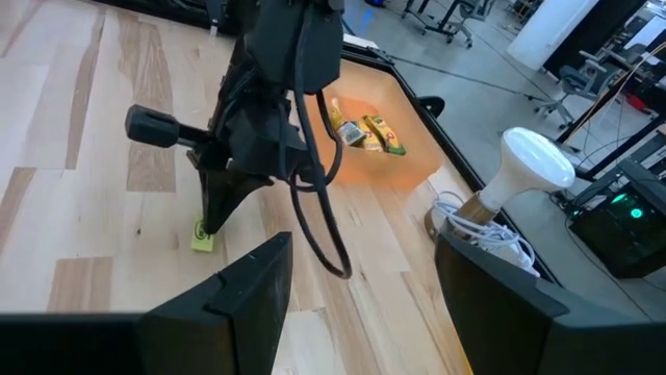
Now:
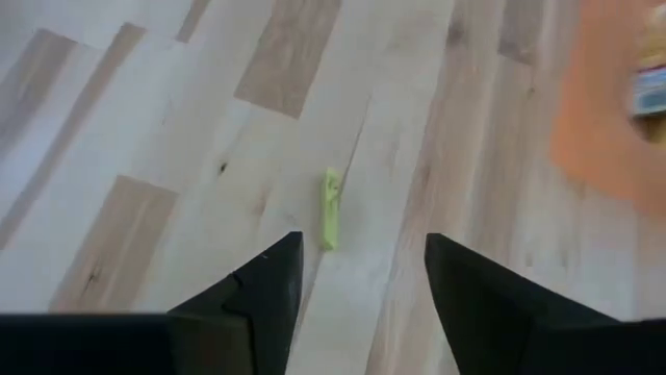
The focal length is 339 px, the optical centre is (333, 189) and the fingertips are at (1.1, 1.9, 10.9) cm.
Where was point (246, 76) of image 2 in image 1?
[129, 178]
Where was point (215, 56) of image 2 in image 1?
[101, 172]
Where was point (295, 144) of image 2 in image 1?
[180, 205]
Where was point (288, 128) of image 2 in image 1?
[172, 198]
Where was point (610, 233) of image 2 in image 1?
[365, 200]
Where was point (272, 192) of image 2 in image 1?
[179, 234]
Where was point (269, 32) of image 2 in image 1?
[133, 151]
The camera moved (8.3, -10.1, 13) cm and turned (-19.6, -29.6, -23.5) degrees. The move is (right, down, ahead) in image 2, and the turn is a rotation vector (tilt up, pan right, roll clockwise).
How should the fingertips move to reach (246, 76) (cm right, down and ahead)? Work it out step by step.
Match in image 1: (129, 178)
Lens distortion: small
With the camera's turn undone = (129, 178) rotated by (19.6, 29.6, 23.5) degrees = (356, 22)
Parallax in x = 356 - 246 = 110 px
Pixels from centre = 356 - 333 = 23 px
Depth = (focal length * move right - pixels from centre * move ahead) / parallax = (339 * 8.3 - 23 * 13) / 110 = (2813.7 - 299) / 110 = 2514.7 / 110 = 22.9 cm
Right of the camera = (x - centre x) * depth / focal length = (246 - 333) * 22.9 / 339 = -5.9 cm
Down from the camera = (y - centre y) * depth / focal length = (76 - 189) * 22.9 / 339 = -7.6 cm
From the fingertips = (right, down, depth) - fingertips = (-5.9, -7.6, 22.9) - (1.1, 1.9, 10.9) = (-7.0, -9.5, 12.0) cm
Would closing now pinch that exact spot? no
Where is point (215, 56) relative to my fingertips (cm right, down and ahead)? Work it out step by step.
Match in image 1: (101, 172)
Lens distortion: small
With the camera's turn undone = (101, 172) rotated by (19.6, 29.6, 23.5) degrees = (336, 10)
Parallax in x = 336 - 215 = 121 px
Pixels from centre = 336 - 333 = 3 px
Depth = (focal length * move right - pixels from centre * move ahead) / parallax = (339 * 8.3 - 3 * 13) / 121 = (2813.7 - 39) / 121 = 2774.7 / 121 = 22.9 cm
Right of the camera = (x - centre x) * depth / focal length = (215 - 333) * 22.9 / 339 = -8.0 cm
Down from the camera = (y - centre y) * depth / focal length = (56 - 189) * 22.9 / 339 = -9.0 cm
From the fingertips = (right, down, depth) - fingertips = (-8.0, -9.0, 22.9) - (1.1, 1.9, 10.9) = (-9.1, -10.9, 12.0) cm
Would closing now pinch that exact spot? no
